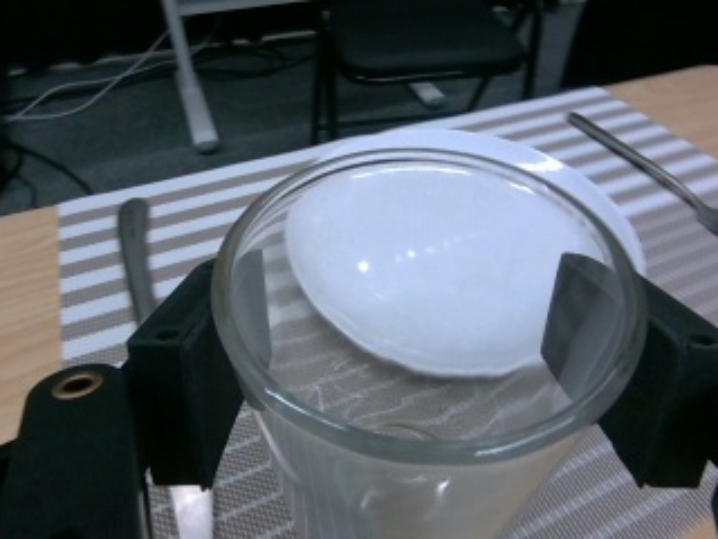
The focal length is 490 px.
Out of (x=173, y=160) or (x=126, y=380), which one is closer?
(x=126, y=380)

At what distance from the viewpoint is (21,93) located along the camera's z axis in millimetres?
1635

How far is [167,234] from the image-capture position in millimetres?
293

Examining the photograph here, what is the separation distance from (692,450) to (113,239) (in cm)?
29.6

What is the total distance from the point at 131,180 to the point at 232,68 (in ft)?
2.266

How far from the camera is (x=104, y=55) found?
1731mm

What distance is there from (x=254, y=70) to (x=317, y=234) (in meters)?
1.851

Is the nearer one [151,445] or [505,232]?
[151,445]

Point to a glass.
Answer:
(427,371)

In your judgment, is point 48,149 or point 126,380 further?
point 48,149

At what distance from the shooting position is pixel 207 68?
5.843ft

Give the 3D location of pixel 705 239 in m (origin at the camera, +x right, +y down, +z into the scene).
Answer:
(0.217, -0.019, 0.301)

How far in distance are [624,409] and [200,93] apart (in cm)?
164.0

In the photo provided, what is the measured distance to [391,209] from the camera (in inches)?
4.74

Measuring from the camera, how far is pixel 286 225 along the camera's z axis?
3.97 inches

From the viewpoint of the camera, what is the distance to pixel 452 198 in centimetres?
11.9

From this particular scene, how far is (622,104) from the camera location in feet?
1.377

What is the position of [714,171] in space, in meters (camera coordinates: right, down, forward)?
(0.260, -0.071, 0.351)
